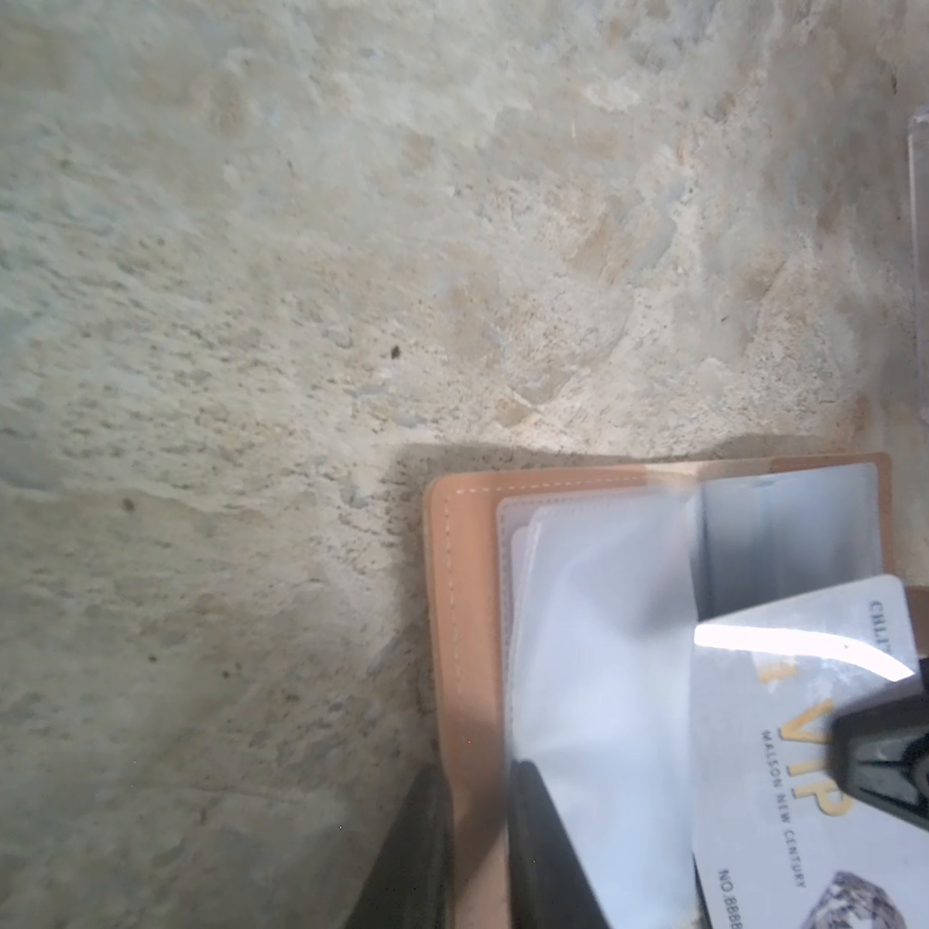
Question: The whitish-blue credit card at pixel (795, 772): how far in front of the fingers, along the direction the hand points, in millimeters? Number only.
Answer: 21

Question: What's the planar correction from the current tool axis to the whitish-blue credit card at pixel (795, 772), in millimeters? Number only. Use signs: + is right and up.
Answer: 78, -26

